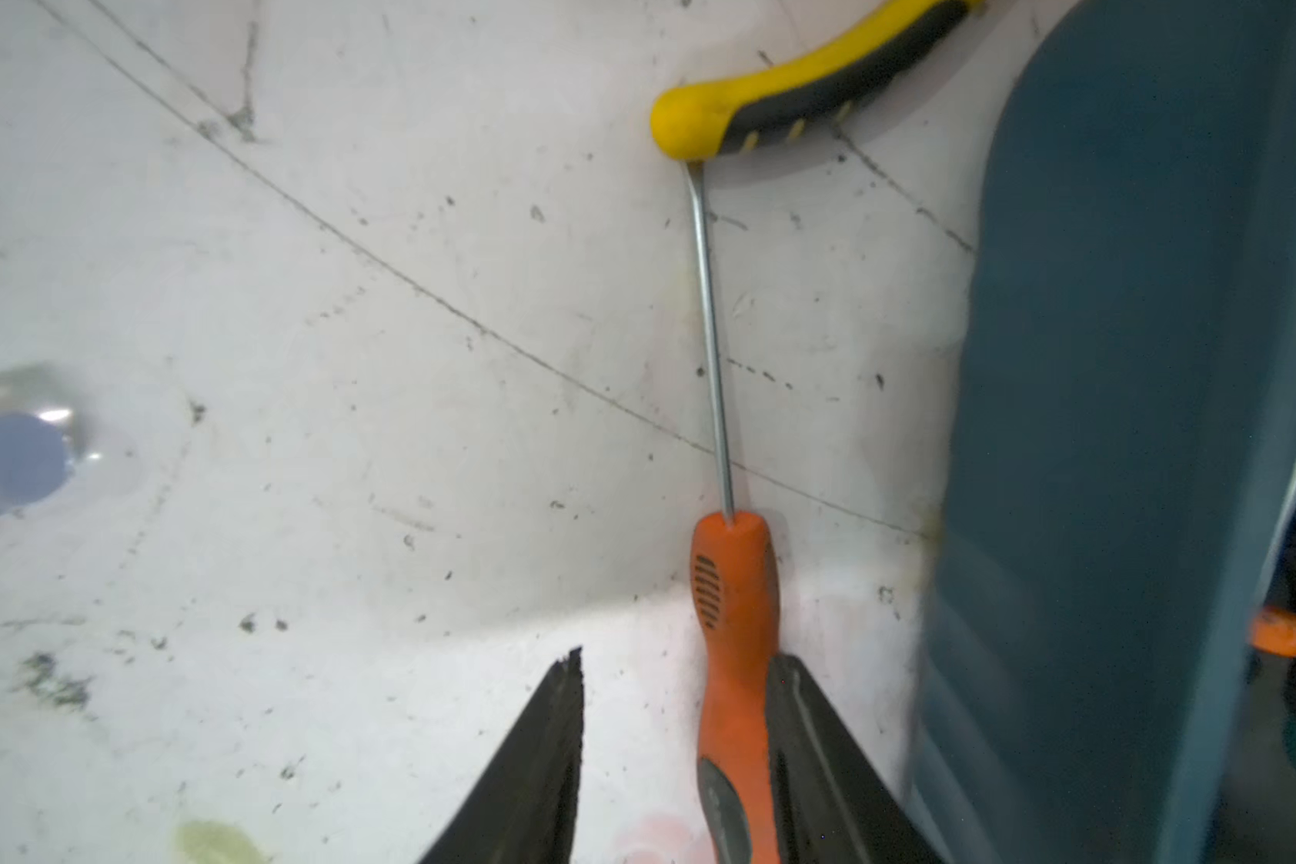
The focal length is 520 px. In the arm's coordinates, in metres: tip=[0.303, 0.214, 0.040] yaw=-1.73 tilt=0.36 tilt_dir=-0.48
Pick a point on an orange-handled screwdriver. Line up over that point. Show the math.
Orange-handled screwdriver: at (735, 619)
Going straight down, the gripper lands at: (658, 609)
Gap right in the picture ≈ 0.016 m
Gap up in the picture ≈ 0.004 m
Picture right, in the arm's axes = (cos(yaw), sin(yaw)) = (cos(-1.73), sin(-1.73)) = (-0.159, -0.987)
Picture up, in the arm's axes = (-sin(yaw), cos(yaw)) = (0.987, -0.159)
Move = gap right × picture right + gap up × picture up = 0.016 × (-0.159, -0.987) + 0.004 × (0.987, -0.159) = (0.001, -0.016) m
Goal = tip + move = (0.303, 0.214) + (0.001, -0.016) = (0.304, 0.198) m
Distance to move = √(0.001² + (-0.016)²) = 0.016 m
Lined up before moving (within 0.02 m)? 0.016 < 0.02, so yes
